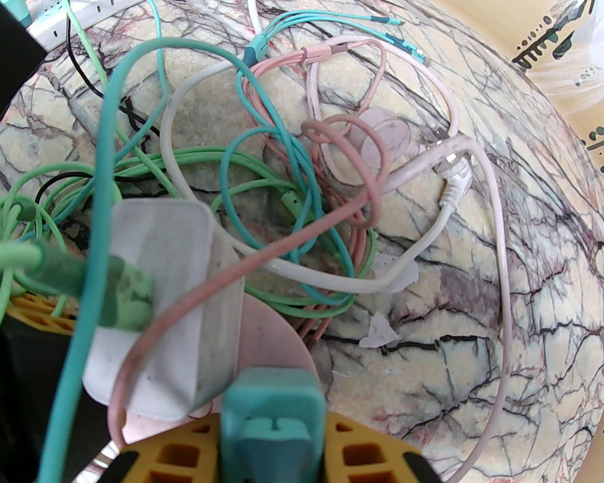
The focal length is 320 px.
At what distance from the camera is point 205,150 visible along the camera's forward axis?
16.8cm

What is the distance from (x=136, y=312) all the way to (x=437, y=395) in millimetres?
185

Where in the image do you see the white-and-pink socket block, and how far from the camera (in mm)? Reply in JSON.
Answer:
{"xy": [159, 235], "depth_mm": 73}

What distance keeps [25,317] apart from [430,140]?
9.87 inches

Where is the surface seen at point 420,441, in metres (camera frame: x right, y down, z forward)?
(0.079, 0.126, 0.163)

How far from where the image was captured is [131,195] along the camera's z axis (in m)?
0.156

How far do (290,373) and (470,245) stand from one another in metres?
0.171

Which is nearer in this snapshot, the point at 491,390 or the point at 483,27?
the point at 491,390

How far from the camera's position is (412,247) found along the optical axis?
0.188m

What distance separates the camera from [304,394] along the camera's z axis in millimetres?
67

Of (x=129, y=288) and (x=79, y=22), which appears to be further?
(x=79, y=22)

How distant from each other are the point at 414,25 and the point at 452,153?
17.7 centimetres

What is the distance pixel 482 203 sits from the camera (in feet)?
0.705

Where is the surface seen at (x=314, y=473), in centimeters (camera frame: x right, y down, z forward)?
(0.4, 5.4, 6.0)

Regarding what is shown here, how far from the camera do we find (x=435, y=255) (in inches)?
7.57

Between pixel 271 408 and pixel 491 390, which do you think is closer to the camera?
pixel 271 408

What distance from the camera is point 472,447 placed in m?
0.170

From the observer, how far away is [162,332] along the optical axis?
0.064 m
